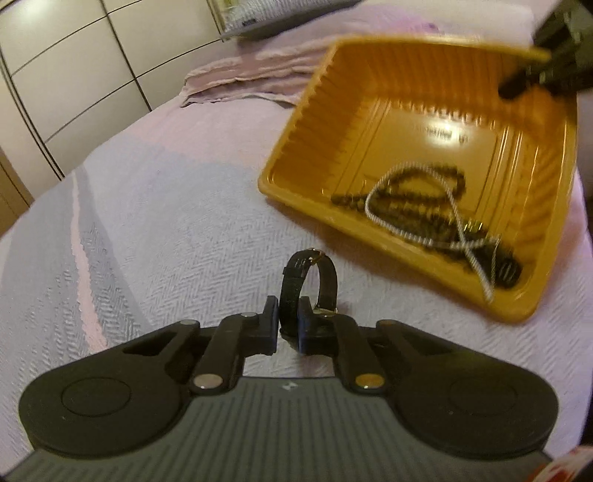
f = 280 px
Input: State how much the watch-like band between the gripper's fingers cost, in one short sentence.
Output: I can't tell from the photo how much the band cost.
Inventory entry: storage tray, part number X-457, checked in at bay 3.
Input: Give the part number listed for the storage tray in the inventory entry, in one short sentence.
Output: The storage tray's part number is X-457.
Input: Depth reading at the yellow tray at 296,129? Use millimeters.
Output: 281
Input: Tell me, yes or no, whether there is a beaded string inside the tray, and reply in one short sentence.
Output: Yes, there is a beaded string inside the tray.
Input: the depth at the surface at 355,249? Use millimeters.
Output: 228
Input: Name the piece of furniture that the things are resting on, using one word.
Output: Bed
